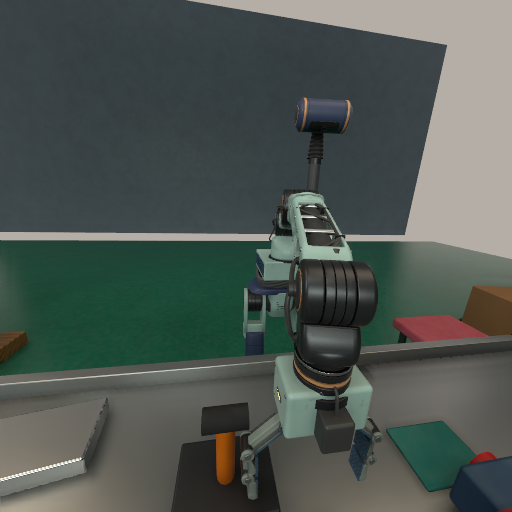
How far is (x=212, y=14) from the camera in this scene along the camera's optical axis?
583.3cm

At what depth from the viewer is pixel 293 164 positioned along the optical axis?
721.6cm

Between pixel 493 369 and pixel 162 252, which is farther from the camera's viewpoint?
pixel 162 252

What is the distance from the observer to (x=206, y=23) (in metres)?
5.865

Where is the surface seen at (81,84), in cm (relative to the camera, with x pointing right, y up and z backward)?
(-470.7, 462.6, -581.2)

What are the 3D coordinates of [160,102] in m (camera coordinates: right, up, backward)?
(-2.743, 4.409, -6.189)

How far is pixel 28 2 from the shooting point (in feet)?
17.190

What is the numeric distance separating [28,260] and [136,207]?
328.4 cm

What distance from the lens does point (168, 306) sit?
2.579 meters

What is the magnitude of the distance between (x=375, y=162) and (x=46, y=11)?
33.024ft

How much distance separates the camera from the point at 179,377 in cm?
54.4

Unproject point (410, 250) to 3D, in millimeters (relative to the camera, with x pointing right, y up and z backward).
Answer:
(4285, 153, -5976)

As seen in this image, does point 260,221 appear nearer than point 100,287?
No

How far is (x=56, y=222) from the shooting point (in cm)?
661.3

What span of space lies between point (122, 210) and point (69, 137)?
7.535ft

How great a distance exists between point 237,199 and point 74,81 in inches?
207.79

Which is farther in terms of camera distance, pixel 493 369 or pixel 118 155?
pixel 118 155

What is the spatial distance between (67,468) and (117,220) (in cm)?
783.2

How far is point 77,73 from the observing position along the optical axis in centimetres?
573.8

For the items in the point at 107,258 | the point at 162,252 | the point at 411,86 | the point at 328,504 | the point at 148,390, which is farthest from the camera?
the point at 411,86

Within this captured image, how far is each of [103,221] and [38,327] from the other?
5.704 m

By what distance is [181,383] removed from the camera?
1.787ft

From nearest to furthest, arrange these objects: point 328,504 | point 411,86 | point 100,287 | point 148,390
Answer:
point 328,504 < point 148,390 < point 100,287 < point 411,86
